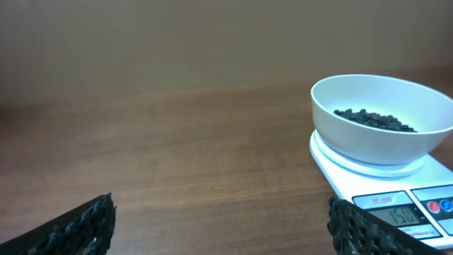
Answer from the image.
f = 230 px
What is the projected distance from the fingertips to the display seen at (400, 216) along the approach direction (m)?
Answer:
Roughly 0.110m
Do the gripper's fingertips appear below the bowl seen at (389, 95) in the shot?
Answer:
Yes
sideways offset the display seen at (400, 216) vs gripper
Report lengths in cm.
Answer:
Right 18.9cm
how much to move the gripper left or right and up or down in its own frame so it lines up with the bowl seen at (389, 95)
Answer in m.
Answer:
Right 0.248m; down 0.037m
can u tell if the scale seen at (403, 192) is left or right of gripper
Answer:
Right
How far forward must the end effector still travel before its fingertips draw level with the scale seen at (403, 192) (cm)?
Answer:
Roughly 13.7cm
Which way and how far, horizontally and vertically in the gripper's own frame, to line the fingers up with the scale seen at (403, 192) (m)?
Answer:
Right 0.208m; down 0.113m
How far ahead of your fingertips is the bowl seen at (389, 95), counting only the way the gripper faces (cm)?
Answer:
Roughly 26.4cm
